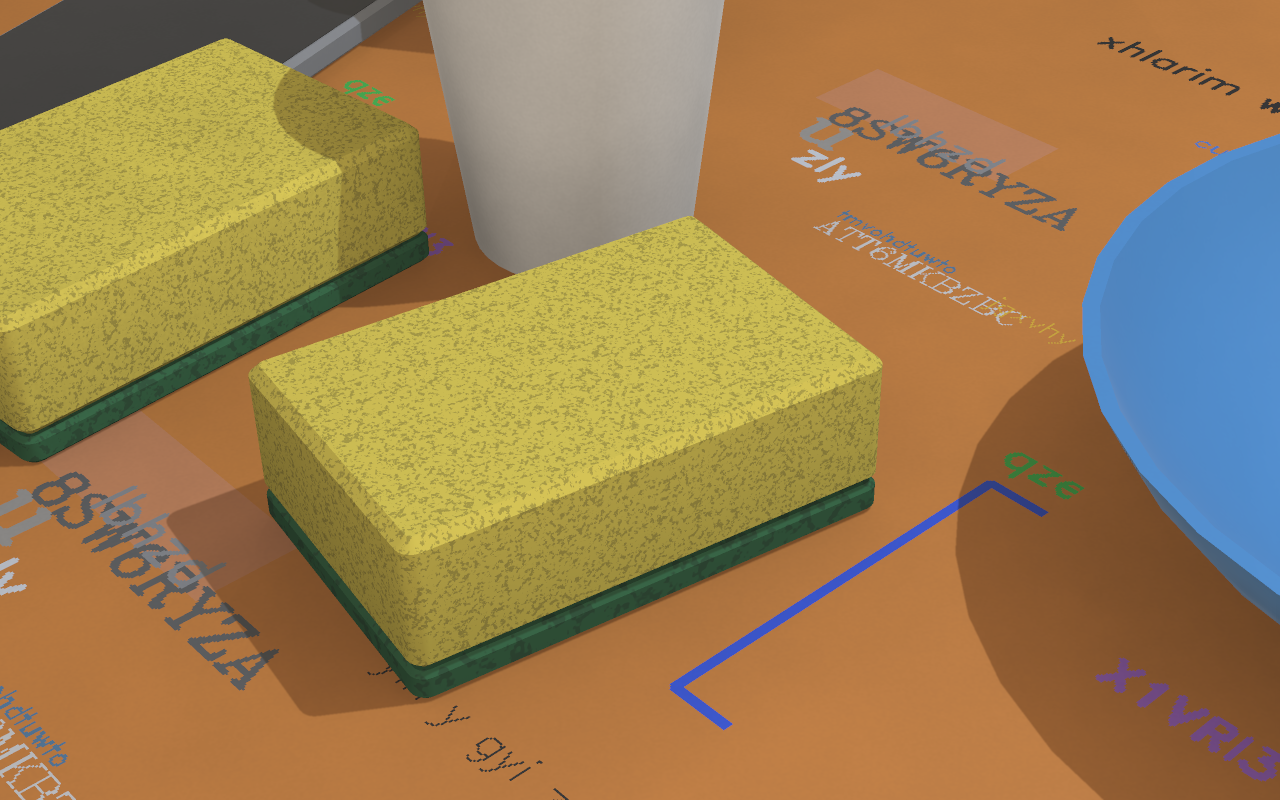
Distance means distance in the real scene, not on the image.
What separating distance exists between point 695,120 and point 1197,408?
0.120 metres

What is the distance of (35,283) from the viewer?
377 mm

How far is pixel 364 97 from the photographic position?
1.658 ft

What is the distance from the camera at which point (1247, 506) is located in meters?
0.354

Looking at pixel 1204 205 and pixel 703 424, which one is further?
pixel 1204 205

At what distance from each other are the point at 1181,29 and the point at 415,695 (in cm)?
30.0

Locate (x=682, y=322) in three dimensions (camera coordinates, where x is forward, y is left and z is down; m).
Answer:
(0.362, -0.007, -0.014)

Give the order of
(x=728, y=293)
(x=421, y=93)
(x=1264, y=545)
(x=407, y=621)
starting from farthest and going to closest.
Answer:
(x=421, y=93), (x=728, y=293), (x=1264, y=545), (x=407, y=621)

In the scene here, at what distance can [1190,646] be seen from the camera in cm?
34.0

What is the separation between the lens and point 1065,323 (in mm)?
419

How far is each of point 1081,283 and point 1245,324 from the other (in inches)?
2.02

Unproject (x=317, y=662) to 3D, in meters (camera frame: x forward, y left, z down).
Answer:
(0.341, 0.053, 0.043)

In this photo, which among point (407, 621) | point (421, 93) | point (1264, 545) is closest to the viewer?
point (407, 621)

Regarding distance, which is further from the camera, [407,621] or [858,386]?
[858,386]

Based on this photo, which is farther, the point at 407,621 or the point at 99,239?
the point at 99,239

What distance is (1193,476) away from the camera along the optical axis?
1.141 ft

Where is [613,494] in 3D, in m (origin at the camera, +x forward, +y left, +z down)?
(0.332, 0.004, 0.015)

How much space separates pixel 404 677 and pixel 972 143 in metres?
0.216

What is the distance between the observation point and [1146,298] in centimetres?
36.9

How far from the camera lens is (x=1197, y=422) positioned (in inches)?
14.29

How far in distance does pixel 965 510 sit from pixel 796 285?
0.263 feet

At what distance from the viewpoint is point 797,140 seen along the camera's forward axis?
0.484 meters

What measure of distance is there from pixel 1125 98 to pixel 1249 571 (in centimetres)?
22.9
